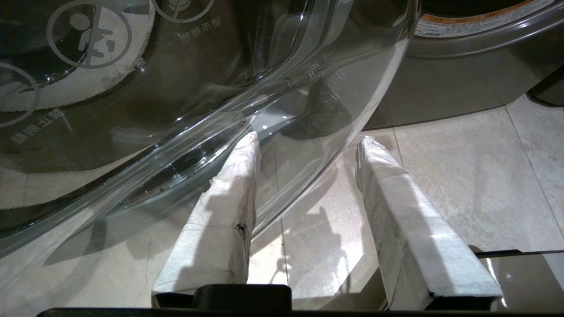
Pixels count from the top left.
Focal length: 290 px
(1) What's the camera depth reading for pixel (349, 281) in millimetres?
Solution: 686
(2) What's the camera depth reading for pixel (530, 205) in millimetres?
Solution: 721
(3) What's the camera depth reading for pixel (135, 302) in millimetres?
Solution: 662
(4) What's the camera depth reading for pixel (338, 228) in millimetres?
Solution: 732
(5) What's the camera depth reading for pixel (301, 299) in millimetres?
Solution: 679
